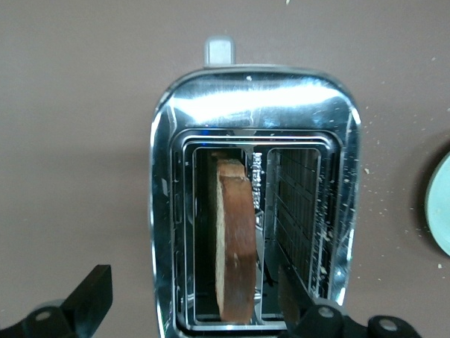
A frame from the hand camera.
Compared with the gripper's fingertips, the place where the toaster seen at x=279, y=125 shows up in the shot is higher.
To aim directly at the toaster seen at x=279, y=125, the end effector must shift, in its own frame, up.
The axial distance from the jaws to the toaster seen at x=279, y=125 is 0.039 meters.
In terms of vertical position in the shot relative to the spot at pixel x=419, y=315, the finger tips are further up.
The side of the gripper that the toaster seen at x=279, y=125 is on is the right.
